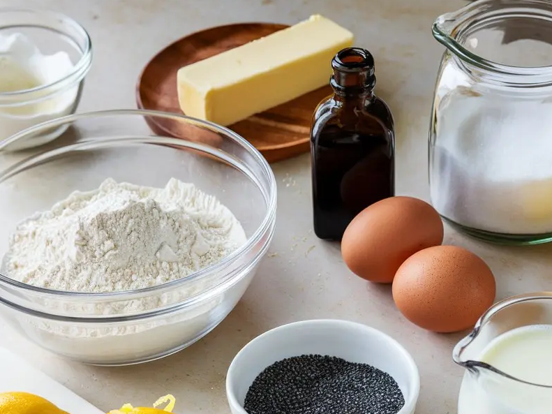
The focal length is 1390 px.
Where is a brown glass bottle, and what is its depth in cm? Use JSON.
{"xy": [350, 146], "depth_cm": 84.2}
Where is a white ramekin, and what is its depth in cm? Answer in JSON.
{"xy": [329, 345], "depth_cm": 79.1}
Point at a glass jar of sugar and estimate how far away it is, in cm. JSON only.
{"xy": [525, 116], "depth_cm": 82.4}
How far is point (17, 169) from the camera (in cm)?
90.7
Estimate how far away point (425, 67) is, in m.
1.054
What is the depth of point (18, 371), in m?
0.794
